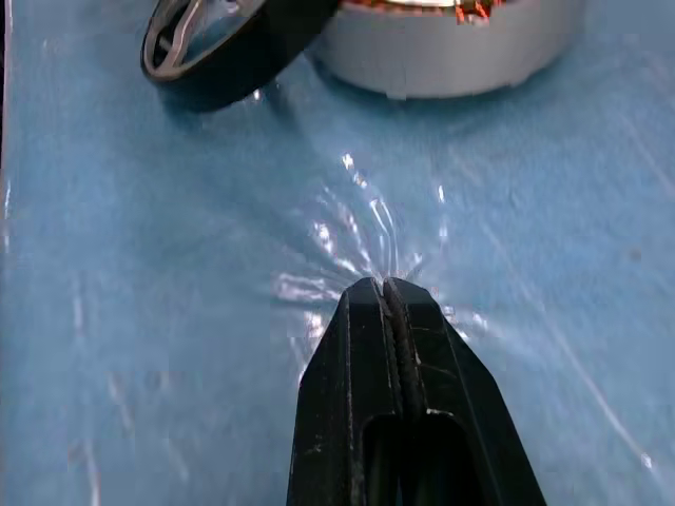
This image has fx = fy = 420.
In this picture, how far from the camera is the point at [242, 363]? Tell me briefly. The distance between the lens and the point at [242, 363] is 4 inches.
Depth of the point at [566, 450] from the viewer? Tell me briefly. The camera sees the point at [566, 450] at a depth of 4 inches.
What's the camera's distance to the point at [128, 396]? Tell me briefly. From where the picture was taken, the point at [128, 396] is about 4 inches away.
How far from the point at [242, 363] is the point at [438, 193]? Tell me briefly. Taking depth into account, the point at [438, 193] and the point at [242, 363] are 3 inches apart.
